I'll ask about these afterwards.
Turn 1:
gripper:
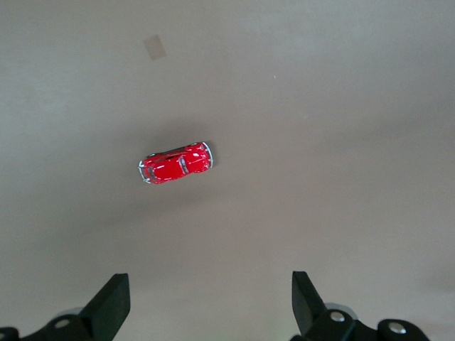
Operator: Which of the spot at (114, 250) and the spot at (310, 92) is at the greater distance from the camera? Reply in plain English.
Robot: Probably the spot at (114, 250).
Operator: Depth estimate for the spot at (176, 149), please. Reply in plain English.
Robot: Maybe 0.441m.
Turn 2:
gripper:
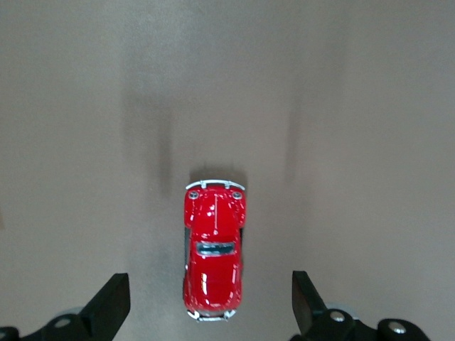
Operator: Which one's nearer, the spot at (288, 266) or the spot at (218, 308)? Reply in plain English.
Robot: The spot at (218, 308) is closer.
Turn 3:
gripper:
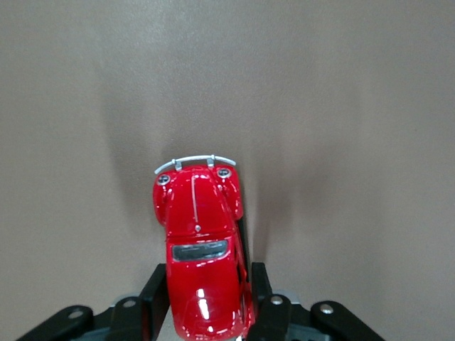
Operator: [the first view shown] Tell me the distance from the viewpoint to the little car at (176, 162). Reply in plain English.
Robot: That's 0.418m.
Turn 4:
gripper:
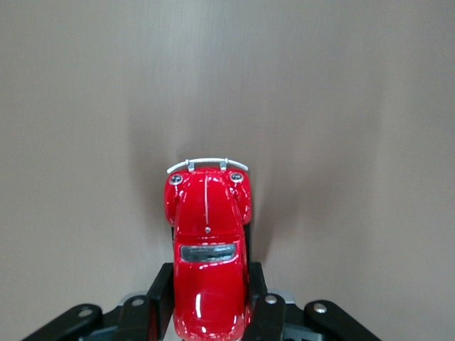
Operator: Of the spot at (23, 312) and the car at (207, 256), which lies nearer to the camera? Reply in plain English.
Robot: The car at (207, 256), I think.
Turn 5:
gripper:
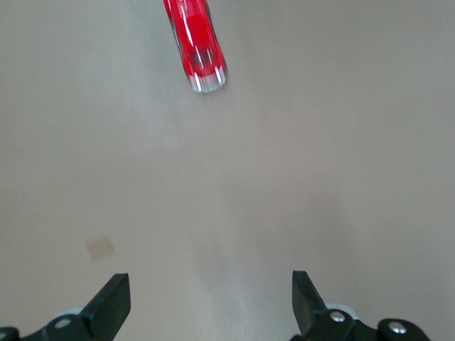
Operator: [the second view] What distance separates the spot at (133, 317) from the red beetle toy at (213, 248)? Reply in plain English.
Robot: It's about 0.103m.
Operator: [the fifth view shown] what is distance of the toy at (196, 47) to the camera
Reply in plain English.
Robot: Somewhere near 0.299m.
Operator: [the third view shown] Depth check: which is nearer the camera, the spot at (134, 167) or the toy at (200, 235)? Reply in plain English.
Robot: Looks like the toy at (200, 235).
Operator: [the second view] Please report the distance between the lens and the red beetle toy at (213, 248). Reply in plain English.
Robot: Approximately 0.193m.
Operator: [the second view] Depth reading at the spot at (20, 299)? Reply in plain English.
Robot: Somewhere near 0.214m.
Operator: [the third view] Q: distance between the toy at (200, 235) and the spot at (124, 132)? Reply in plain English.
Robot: 0.071m or so.
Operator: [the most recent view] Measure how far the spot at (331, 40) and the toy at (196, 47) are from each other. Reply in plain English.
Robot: That's roughly 0.160m.
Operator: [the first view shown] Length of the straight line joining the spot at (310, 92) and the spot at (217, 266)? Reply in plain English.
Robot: It's about 0.350m.
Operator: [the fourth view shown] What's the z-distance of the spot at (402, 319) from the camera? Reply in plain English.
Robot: It's 0.171m away.
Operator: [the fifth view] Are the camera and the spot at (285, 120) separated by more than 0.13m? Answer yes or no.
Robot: yes
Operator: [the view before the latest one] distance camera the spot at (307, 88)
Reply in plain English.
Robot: Roughly 0.149m from the viewpoint.
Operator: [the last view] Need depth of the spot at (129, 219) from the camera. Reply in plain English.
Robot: Maybe 0.329m.
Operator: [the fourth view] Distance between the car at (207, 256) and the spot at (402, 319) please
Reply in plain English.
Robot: Around 0.136m, point to point.
